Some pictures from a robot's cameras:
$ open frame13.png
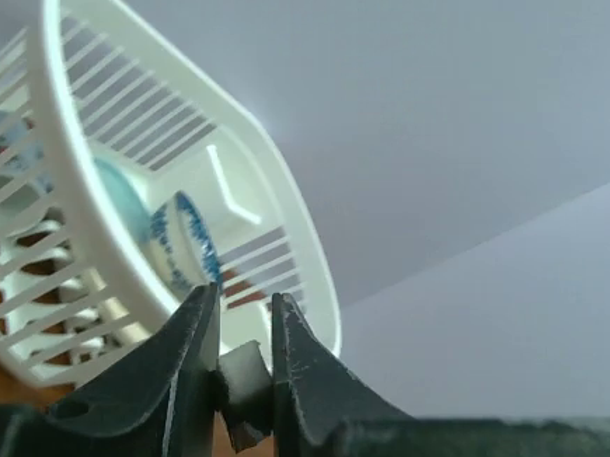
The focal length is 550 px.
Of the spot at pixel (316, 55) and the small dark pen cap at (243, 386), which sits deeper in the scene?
the spot at pixel (316, 55)

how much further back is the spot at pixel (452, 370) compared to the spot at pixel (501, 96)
6.8 inches

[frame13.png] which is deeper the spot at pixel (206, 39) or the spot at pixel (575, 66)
the spot at pixel (575, 66)

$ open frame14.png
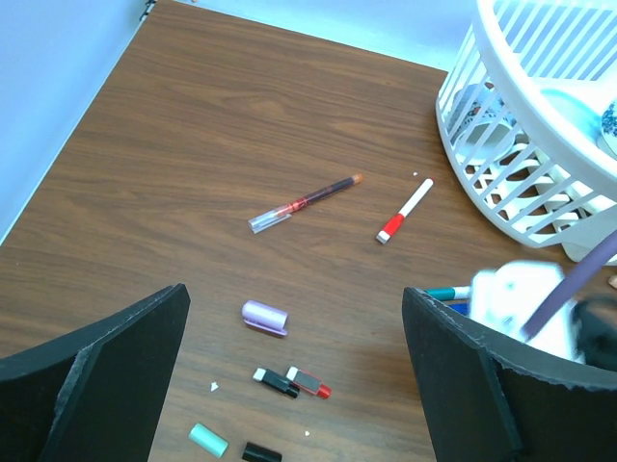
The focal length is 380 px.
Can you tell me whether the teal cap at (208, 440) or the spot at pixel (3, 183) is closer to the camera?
the teal cap at (208, 440)

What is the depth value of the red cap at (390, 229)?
15.8 inches

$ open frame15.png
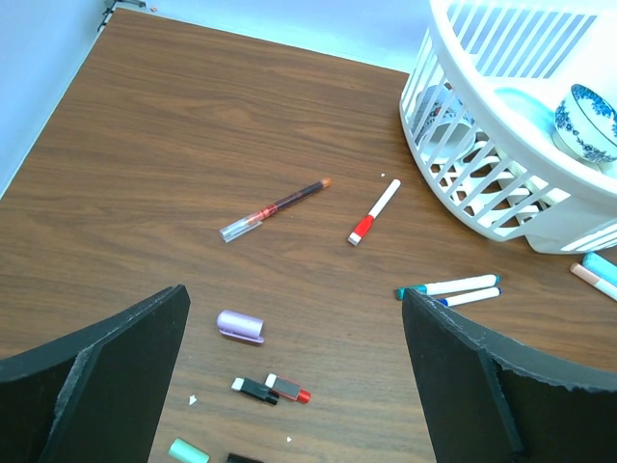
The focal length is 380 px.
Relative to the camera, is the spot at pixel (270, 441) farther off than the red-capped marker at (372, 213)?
no

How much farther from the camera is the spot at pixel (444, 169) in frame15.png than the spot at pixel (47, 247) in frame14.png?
2.7 inches

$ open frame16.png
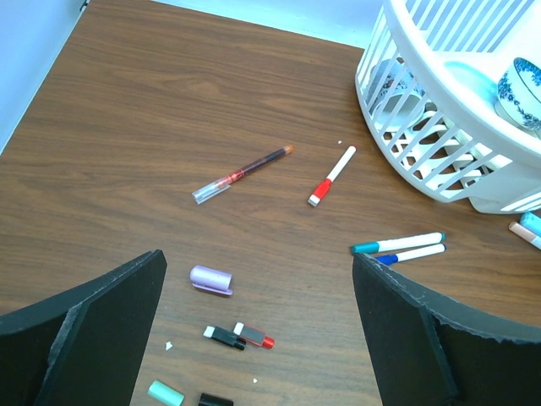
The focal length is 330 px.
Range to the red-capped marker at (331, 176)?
16.3 inches

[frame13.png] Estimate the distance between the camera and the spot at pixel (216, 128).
25.0 inches

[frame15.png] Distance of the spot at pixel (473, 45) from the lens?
19.7 inches

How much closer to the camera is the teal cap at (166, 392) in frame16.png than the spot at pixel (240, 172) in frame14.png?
5.2 inches

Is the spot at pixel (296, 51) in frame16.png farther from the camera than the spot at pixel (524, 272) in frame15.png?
yes

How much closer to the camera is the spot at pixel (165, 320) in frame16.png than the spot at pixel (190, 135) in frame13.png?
12.1 inches

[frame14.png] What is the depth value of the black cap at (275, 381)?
12.4 inches

